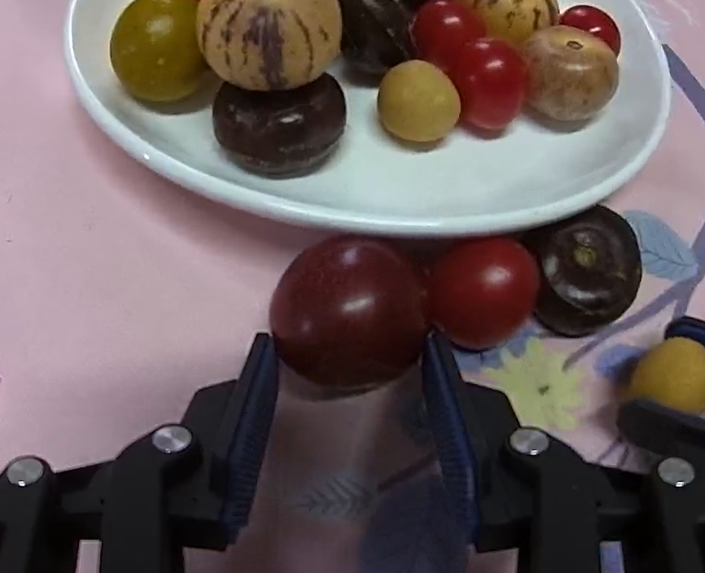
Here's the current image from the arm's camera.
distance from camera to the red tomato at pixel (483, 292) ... 12.5 cm.
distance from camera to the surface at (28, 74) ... 17.5 cm.
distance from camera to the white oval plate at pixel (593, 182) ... 13.5 cm.
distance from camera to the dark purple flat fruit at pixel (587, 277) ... 13.6 cm.
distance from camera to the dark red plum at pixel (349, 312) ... 11.1 cm.
